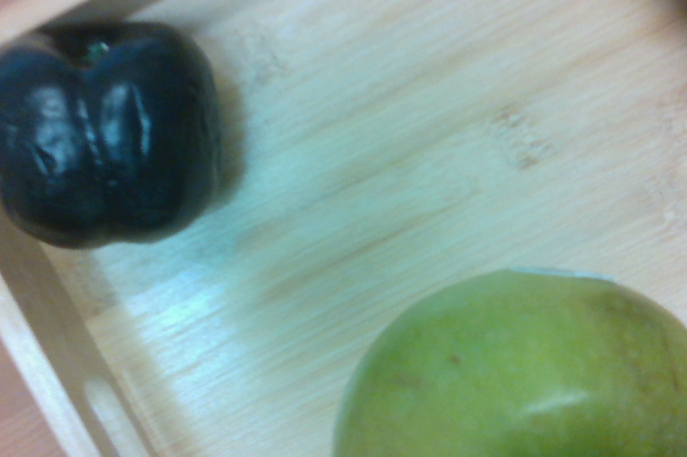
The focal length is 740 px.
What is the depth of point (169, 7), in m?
0.22
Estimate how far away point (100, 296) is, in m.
0.23
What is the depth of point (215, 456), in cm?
23.0
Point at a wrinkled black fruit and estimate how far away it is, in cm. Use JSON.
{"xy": [98, 128], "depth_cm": 17.4}
